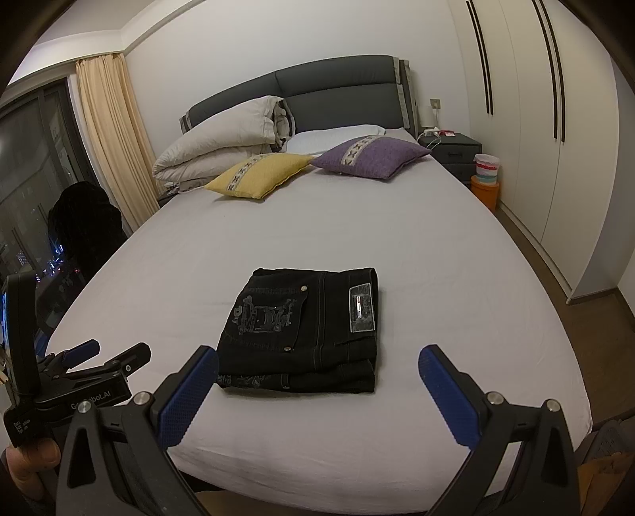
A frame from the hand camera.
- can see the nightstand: true
